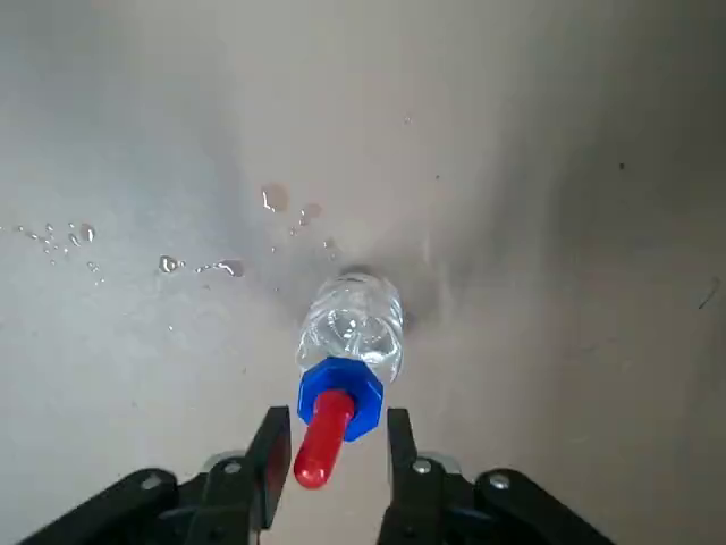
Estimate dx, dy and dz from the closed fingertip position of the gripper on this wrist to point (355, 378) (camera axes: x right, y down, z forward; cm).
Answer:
(0.5, -1.3, 2.0)

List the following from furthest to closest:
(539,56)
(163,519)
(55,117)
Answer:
(55,117)
(539,56)
(163,519)

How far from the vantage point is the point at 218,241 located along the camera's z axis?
0.274 m

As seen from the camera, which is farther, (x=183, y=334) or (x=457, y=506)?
(x=183, y=334)

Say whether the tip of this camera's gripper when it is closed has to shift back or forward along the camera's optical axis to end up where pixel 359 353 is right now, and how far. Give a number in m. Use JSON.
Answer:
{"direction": "forward", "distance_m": 0.038}

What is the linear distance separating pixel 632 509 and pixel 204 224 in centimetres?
35.0

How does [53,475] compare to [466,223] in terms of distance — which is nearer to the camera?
[466,223]

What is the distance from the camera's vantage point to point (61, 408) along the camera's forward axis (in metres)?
0.317

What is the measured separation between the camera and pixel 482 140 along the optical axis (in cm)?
24.6

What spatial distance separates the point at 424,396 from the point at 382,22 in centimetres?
22.7

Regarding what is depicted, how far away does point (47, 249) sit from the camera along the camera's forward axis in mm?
284

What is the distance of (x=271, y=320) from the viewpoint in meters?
0.286

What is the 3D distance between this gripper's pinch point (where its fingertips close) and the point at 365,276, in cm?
12.4

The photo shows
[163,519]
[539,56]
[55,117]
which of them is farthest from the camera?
[55,117]

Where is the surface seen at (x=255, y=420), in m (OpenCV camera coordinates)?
(-0.077, 0.103, 0.308)

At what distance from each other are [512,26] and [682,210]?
0.142 metres

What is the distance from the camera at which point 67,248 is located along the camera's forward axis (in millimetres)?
283

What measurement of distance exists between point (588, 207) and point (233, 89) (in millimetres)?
214

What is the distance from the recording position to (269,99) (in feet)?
0.815

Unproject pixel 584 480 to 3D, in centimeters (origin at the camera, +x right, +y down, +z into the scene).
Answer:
(15.3, 14.4, 30.3)

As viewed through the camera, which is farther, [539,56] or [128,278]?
[128,278]

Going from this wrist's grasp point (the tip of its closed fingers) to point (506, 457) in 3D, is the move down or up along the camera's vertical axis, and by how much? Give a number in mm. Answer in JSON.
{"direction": "down", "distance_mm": 72}

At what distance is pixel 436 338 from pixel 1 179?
11.46 inches

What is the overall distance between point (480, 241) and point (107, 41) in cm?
24.3

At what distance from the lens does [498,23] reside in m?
0.230

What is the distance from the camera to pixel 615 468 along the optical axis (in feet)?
0.981

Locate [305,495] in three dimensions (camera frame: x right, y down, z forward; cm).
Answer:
(-4.4, 16.4, 32.4)
